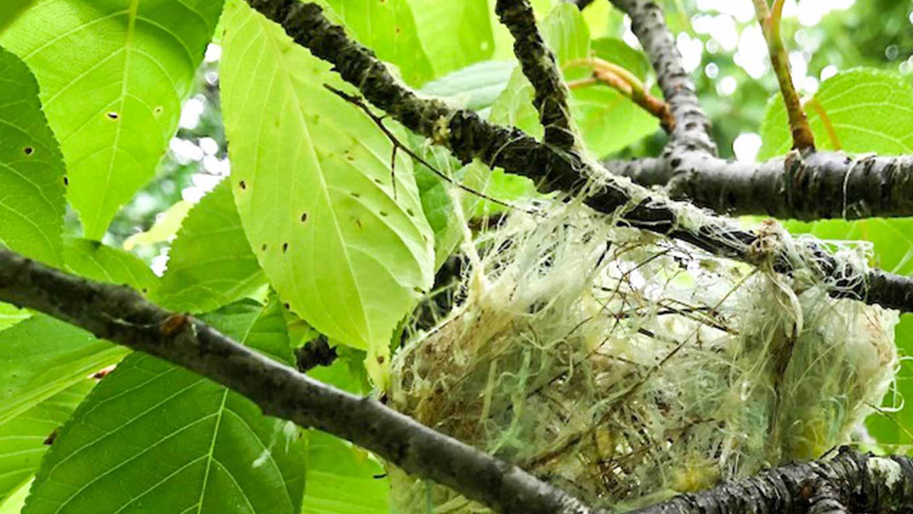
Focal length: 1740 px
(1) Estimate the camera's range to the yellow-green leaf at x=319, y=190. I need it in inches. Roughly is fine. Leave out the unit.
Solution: 14
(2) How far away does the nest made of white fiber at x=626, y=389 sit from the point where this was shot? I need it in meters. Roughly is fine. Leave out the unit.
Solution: 0.36
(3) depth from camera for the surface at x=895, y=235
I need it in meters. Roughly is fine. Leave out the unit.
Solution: 0.46
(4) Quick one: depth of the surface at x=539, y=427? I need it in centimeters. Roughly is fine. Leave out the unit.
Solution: 35
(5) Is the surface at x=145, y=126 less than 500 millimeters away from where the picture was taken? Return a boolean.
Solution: true
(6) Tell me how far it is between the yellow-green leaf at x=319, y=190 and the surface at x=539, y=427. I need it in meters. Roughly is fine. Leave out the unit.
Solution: 0.07
